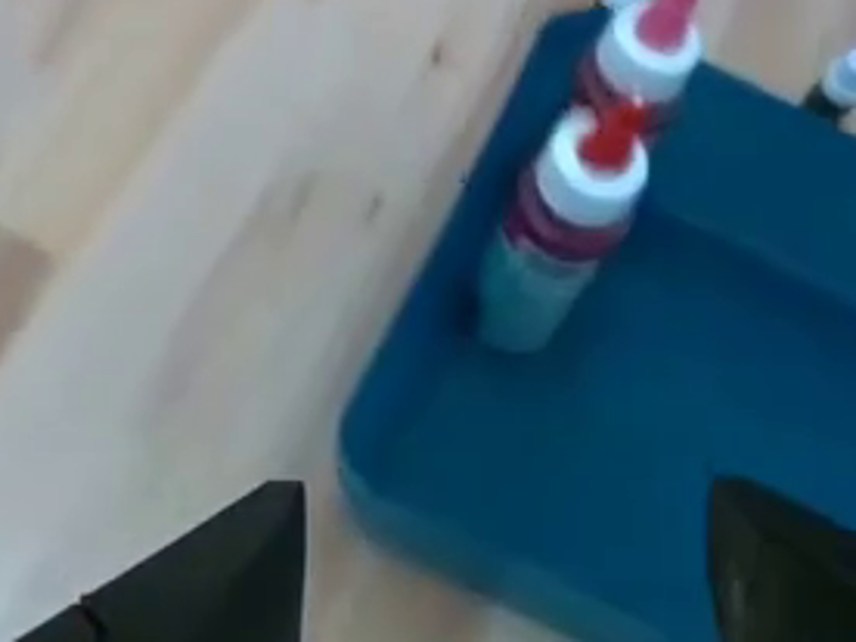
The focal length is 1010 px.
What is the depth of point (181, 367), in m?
0.33
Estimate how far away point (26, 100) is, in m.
0.36
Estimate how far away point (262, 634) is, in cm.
8.8
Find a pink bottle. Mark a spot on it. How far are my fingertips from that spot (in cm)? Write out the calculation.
Where the fingertips would meet: at (516, 530), depth: about 11.0 cm
Pink bottle: at (640, 66), depth: about 29.0 cm
Forward = object depth - fingertip depth = 29.0 - 11.0 = 18.0 cm
Right of the fingertips: about 5.3 cm
Down from the fingertips: about -10.2 cm
Distance = sqrt(forward^2 + right^2 + down^2) = sqrt(18.0^2 + 5.3^2 + (-10.2)^2) = 21.4 cm
